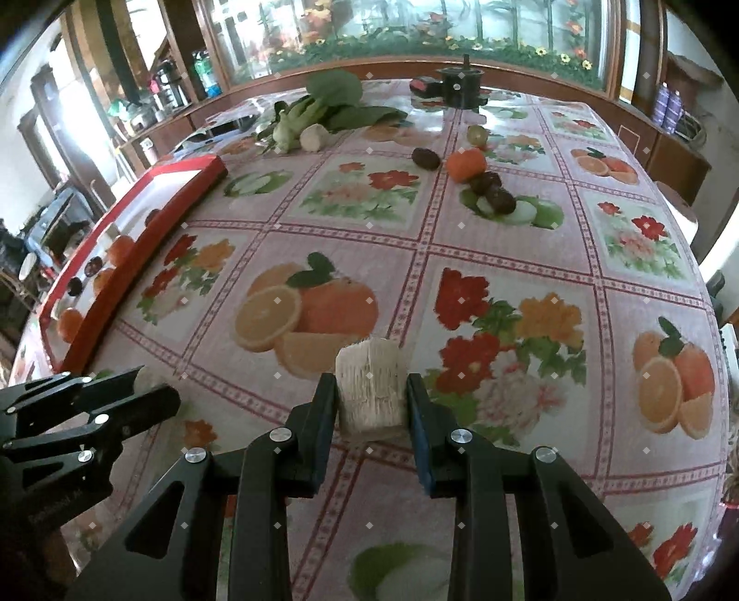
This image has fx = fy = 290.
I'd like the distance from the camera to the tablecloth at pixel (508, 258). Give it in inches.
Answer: 6.3
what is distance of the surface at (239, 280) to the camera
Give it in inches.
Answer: 7.1
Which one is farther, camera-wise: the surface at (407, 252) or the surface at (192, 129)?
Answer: surface at (192, 129)
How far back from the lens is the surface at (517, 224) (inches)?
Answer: 6.9
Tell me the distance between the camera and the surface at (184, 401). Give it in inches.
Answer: 5.3
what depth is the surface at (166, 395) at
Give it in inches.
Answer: 4.4
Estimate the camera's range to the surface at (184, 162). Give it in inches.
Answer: 11.2
